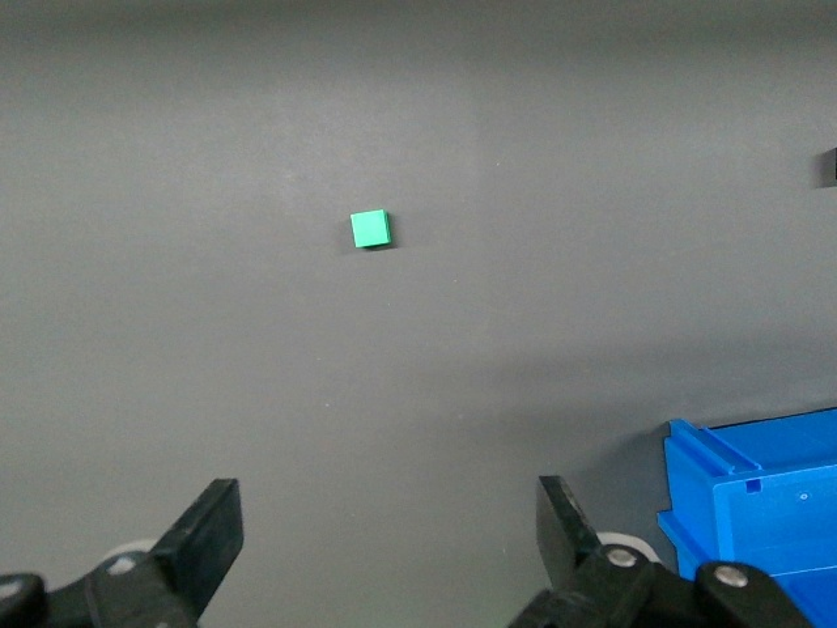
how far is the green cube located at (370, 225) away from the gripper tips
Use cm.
about 41.8 centimetres
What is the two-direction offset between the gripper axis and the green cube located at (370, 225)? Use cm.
left 4.6 centimetres and up 12.9 centimetres
